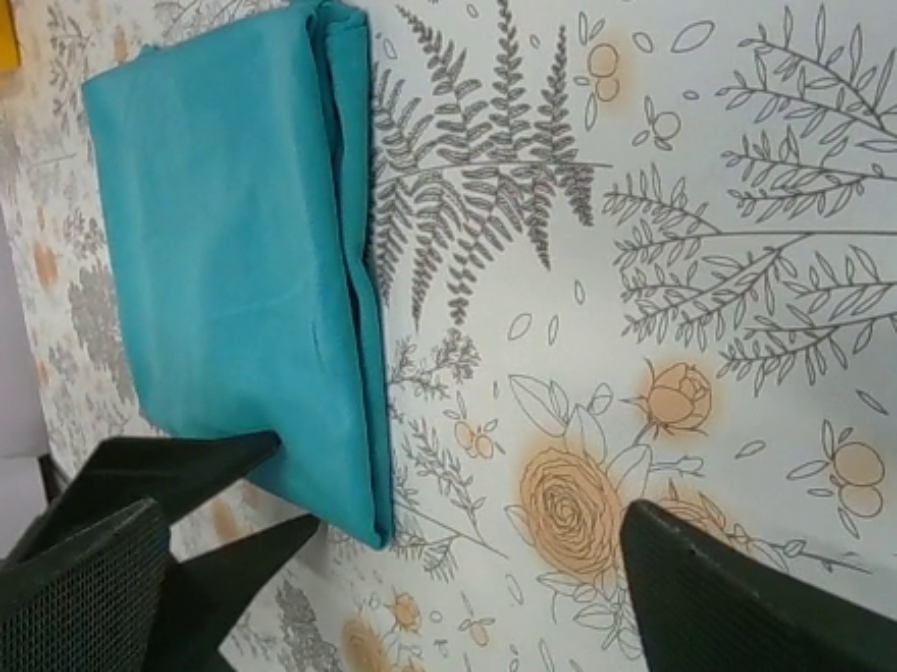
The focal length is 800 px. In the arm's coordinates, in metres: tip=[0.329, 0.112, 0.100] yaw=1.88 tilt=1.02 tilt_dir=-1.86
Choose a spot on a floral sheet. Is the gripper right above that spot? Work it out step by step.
Floral sheet: pixel (714, 172)
Where the gripper would land: (681, 413)
Gap right in the picture ≈ 0.001 m
Gap up in the picture ≈ 0.058 m
Picture right, in the arm's axes = (cos(yaw), sin(yaw)) = (cos(1.88), sin(1.88)) = (-0.304, 0.953)
Picture up, in the arm's axes = (-sin(yaw), cos(yaw)) = (-0.953, -0.304)
Move = gap right * picture right + gap up * picture up = 0.001 * (-0.304, 0.953) + 0.058 * (-0.953, -0.304) = (-0.056, -0.017) m
New position = tip + move = (0.329, 0.112) + (-0.056, -0.017) = (0.273, 0.095) m
Distance to move = sqrt((-0.056)^2 + (-0.017)^2) = 0.059 m
Lined up (within 0.02 m)? 0.059 >= 0.02, so no
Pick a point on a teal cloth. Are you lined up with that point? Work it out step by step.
Teal cloth: pixel (229, 135)
Where the gripper would land: (681, 413)
Gap right in the picture ≈ -0.198 m
Gap up in the picture ≈ 0.060 m
Picture right, in the arm's axes = (cos(yaw), sin(yaw)) = (cos(1.88), sin(1.88)) = (-0.304, 0.953)
Picture up, in the arm's axes = (-sin(yaw), cos(yaw)) = (-0.953, -0.304)
Move = gap right * picture right + gap up * picture up = -0.198 * (-0.304, 0.953) + 0.060 * (-0.953, -0.304) = (0.003, -0.207) m
New position = tip + move = (0.329, 0.112) + (0.003, -0.207) = (0.332, -0.095) m
Distance to move = sqrt(0.003^2 + (-0.207)^2) = 0.207 m
Lined up (within 0.02 m)? 0.207 >= 0.02, so no
